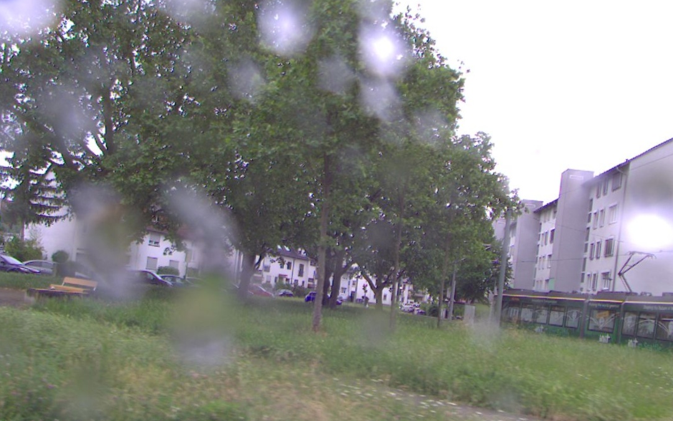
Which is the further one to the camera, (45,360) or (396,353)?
(396,353)

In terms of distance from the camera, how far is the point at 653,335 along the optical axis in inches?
1133

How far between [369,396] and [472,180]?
1956 centimetres

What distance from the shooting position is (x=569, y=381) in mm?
11066

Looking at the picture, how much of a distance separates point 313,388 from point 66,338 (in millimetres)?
3156

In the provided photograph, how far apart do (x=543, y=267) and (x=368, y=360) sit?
206ft

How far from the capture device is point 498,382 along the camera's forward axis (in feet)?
32.5

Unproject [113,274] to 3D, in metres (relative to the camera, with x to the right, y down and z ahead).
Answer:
(-10.62, 2.92, 29.06)

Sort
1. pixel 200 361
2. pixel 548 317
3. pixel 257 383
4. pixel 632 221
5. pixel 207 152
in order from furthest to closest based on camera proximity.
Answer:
pixel 632 221 → pixel 548 317 → pixel 207 152 → pixel 200 361 → pixel 257 383

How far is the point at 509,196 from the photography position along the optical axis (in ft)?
137

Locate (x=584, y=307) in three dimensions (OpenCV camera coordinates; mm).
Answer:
(14545, 5527, 35744)

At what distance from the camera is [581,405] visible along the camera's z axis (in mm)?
9480

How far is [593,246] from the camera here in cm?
5432

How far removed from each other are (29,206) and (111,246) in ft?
128

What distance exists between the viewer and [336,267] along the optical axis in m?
40.1

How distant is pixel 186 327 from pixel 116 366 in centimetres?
751

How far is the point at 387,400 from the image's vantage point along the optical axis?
20.9 ft

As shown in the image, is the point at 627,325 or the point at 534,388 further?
the point at 627,325

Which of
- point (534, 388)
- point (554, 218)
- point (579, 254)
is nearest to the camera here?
point (534, 388)

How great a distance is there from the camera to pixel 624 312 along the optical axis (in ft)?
106

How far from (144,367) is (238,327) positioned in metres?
8.74

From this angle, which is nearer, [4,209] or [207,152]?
[207,152]

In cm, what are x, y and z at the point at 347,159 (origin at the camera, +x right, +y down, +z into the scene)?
(26, -117, 1540)
